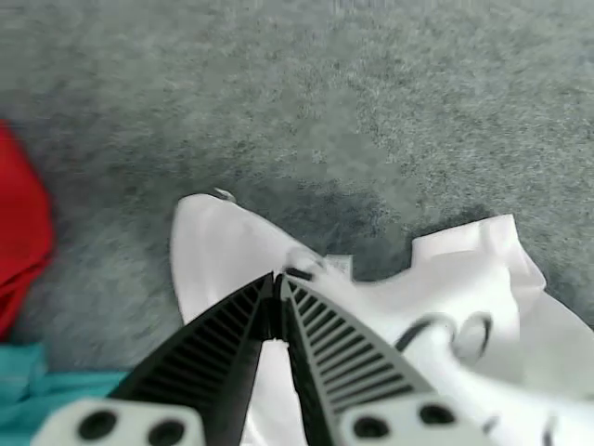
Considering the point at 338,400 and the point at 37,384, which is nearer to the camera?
the point at 338,400

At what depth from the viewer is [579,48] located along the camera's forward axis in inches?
8.88

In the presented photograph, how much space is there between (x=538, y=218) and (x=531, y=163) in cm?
2.9

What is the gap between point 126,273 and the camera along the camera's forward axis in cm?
22.5

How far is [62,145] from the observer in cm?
22.5

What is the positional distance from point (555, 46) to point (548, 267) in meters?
0.117

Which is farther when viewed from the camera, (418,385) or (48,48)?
(48,48)

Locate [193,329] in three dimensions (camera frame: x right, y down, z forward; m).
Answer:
(-0.023, 0.027, 0.102)

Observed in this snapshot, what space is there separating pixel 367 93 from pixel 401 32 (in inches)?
1.48

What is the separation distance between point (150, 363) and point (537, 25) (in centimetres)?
25.1

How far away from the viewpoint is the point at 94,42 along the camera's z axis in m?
0.226

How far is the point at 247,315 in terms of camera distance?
113 millimetres

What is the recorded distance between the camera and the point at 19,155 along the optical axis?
22.0 centimetres

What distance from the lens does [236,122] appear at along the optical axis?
0.727 ft

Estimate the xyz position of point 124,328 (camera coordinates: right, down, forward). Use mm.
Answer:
(-87, 58, 223)

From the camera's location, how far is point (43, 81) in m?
0.225

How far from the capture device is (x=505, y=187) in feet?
0.720

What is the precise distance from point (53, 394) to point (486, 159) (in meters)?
0.253

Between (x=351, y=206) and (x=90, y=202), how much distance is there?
13.7 centimetres

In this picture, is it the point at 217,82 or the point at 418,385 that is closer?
the point at 418,385

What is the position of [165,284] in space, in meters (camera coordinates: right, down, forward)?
(-0.066, 0.035, 0.225)
